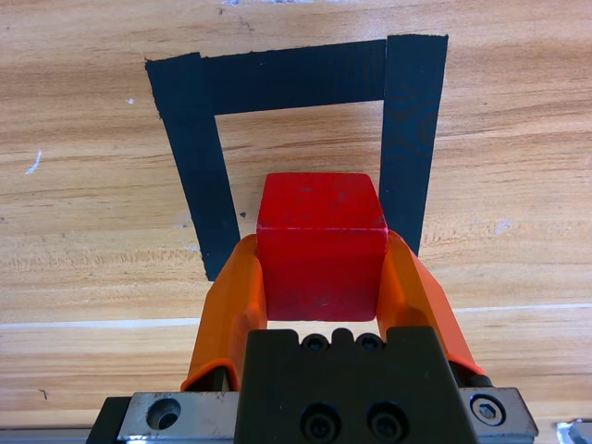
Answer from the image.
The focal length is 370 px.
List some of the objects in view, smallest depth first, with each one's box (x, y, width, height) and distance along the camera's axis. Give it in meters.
black tape: [379, 35, 69, 219]; 0.123 m
black tape: [203, 40, 183, 76]; 0.125 m
black tape: [146, 54, 94, 226]; 0.131 m

